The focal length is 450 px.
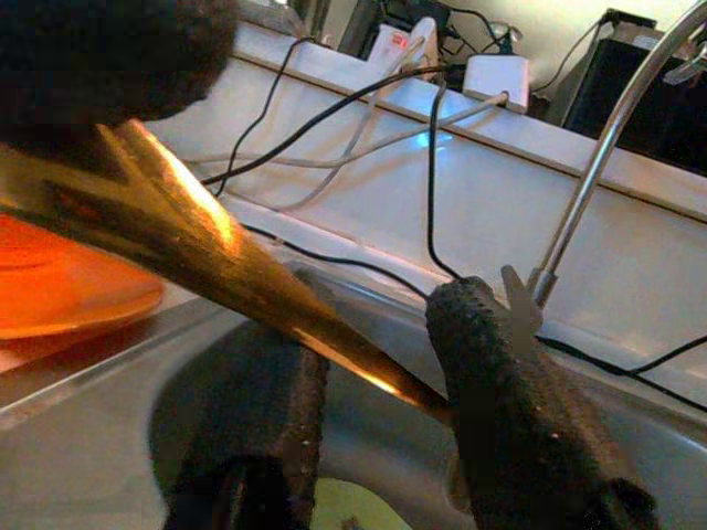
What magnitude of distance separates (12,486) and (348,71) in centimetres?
48.5

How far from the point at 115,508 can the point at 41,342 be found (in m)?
0.09

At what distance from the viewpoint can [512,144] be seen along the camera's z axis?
488 millimetres

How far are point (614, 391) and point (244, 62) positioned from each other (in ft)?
1.86

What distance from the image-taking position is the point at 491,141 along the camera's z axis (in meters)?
0.50

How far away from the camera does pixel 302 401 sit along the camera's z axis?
67mm

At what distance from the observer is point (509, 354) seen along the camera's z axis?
71 millimetres

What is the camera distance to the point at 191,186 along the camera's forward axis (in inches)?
2.89

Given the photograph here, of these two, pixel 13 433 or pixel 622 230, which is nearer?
pixel 13 433

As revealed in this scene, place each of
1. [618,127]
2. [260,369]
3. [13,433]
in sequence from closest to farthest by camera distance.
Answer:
[260,369]
[13,433]
[618,127]

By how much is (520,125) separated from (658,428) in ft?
1.11

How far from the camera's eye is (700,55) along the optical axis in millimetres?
268

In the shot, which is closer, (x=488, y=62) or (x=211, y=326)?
(x=211, y=326)

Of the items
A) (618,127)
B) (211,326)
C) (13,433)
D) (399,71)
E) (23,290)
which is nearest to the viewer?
(13,433)

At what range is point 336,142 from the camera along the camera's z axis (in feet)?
1.77

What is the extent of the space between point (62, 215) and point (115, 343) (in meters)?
0.17

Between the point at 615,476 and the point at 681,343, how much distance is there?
22.85 inches

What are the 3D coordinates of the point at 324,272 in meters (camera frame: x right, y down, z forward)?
(-0.033, 0.016, 0.504)

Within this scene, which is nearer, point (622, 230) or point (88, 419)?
point (88, 419)

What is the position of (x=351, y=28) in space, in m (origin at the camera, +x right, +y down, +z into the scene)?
(-0.001, -0.299, 0.573)

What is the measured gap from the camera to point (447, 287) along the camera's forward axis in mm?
101

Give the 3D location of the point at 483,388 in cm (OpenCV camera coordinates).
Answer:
(2.1, 2.1, 7.2)

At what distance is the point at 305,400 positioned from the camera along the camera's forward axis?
67mm
